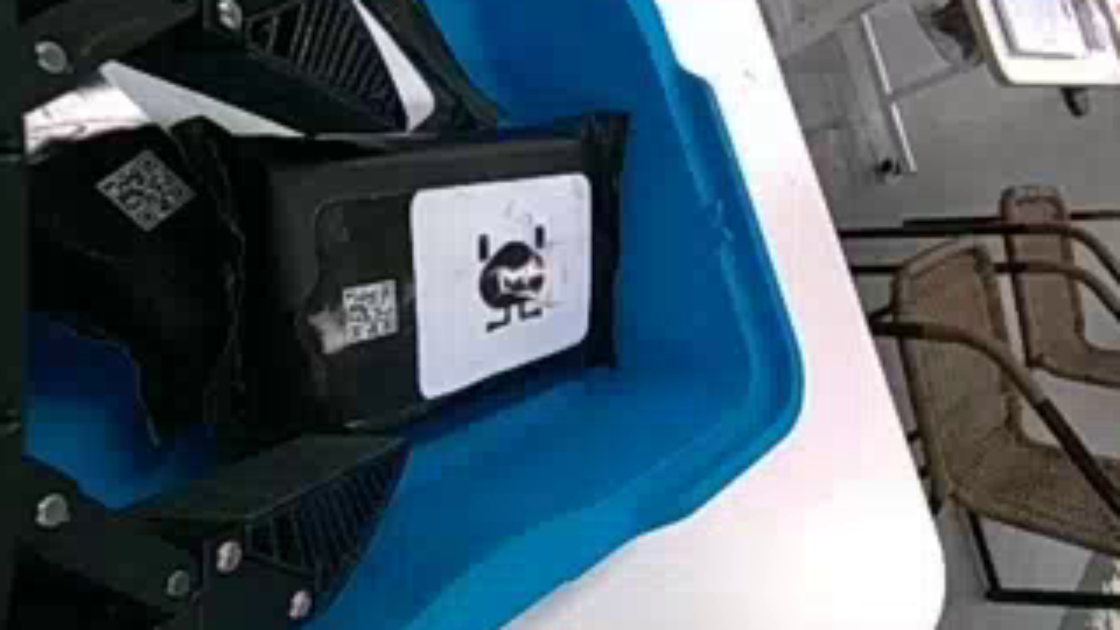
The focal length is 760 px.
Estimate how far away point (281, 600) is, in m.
0.123
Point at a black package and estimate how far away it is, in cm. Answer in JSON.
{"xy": [432, 250], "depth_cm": 19.1}
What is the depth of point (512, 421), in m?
0.246
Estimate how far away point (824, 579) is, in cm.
36.5
